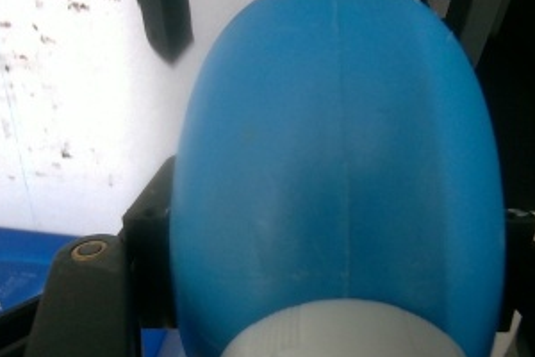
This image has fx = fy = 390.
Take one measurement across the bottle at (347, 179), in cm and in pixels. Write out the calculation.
Actual size ≈ 6.0 cm
Edges: (173, 179), (500, 179)
Apparent size = 500 − 173 = 327 px
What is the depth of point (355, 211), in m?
0.062
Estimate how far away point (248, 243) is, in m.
0.063
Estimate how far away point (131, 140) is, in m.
0.306
